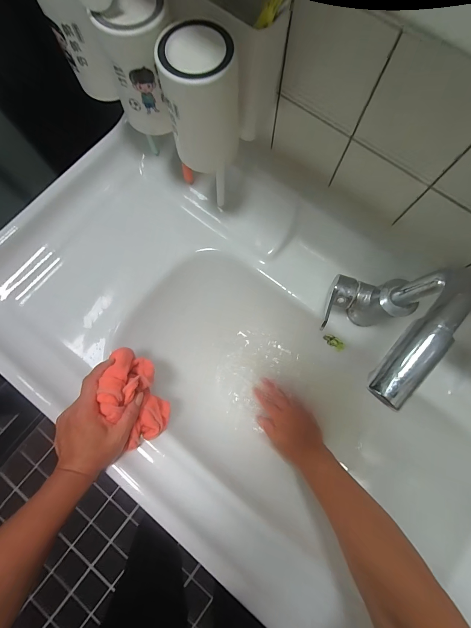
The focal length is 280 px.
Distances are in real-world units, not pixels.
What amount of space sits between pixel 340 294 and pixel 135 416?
0.304 meters

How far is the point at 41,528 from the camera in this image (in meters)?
0.277

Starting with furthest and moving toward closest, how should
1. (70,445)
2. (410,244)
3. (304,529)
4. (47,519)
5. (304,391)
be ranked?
1. (304,391)
2. (304,529)
3. (410,244)
4. (70,445)
5. (47,519)

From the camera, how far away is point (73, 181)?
1.510 ft

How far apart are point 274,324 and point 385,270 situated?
21.3 centimetres

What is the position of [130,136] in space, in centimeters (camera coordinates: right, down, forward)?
(-17.4, -29.5, 47.1)

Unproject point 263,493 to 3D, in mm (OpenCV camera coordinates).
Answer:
(43, 280, 442)

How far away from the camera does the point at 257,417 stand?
523 mm

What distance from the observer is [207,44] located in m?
0.237

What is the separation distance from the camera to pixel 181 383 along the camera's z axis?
1.630 ft

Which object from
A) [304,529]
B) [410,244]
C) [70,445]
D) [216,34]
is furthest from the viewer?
[304,529]

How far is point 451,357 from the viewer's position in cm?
42.2

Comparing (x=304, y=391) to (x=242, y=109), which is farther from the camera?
(x=304, y=391)

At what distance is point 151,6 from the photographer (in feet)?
0.804

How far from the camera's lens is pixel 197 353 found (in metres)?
0.519

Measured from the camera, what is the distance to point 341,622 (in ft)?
1.135

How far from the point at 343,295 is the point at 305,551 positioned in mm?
360

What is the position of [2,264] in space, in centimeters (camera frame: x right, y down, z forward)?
(-35.0, -7.5, 42.5)

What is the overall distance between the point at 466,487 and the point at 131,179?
709 millimetres

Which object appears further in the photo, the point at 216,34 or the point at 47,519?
the point at 47,519

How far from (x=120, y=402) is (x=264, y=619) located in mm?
304

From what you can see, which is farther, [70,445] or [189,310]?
[189,310]

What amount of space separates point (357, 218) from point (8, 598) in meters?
0.541
